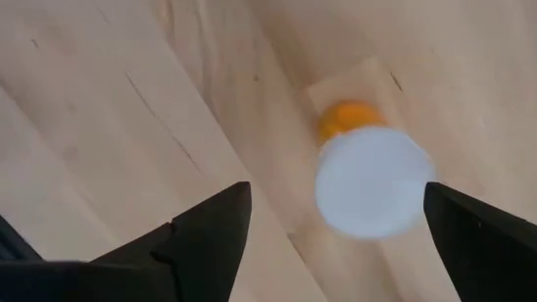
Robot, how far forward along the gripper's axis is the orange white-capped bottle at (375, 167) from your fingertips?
The orange white-capped bottle at (375, 167) is 5 millimetres ahead.
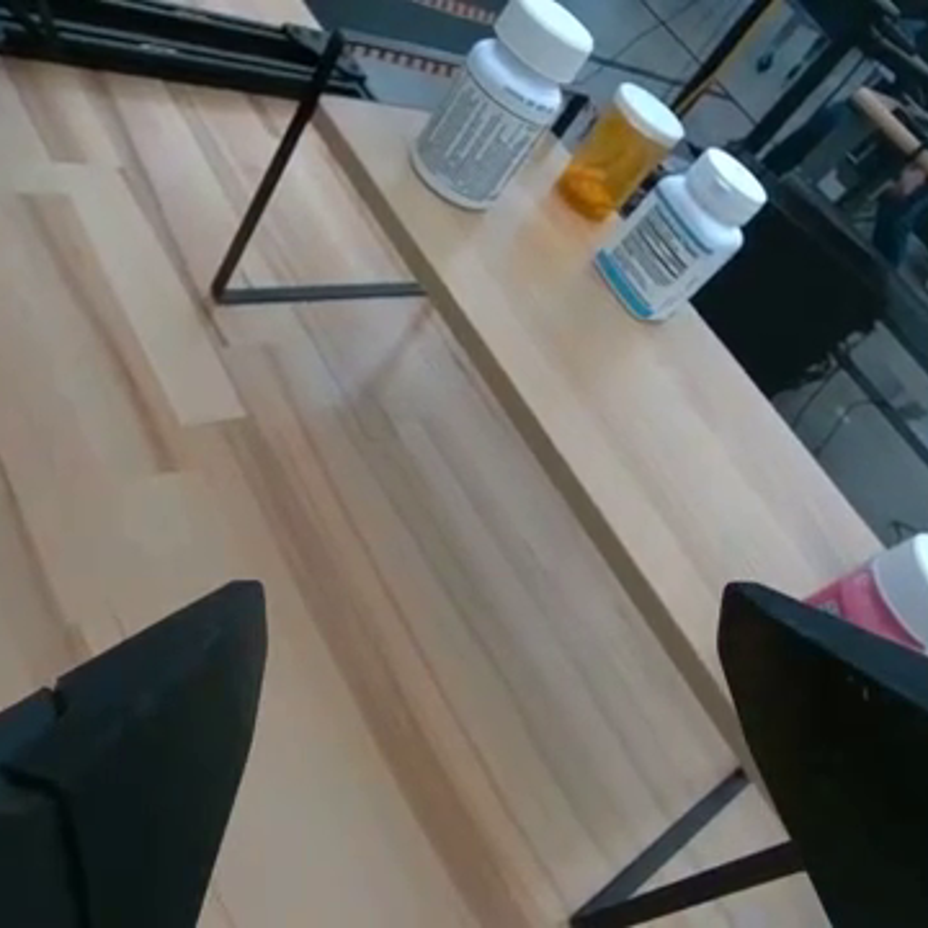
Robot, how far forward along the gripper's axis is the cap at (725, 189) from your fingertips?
The cap at (725, 189) is 332 millimetres ahead.
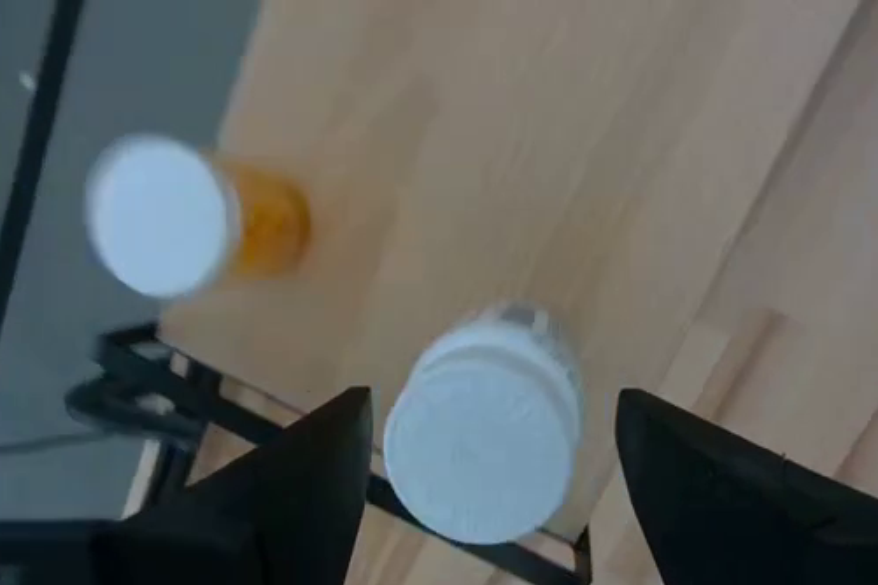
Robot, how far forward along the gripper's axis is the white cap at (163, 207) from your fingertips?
The white cap at (163, 207) is 68 millimetres ahead.
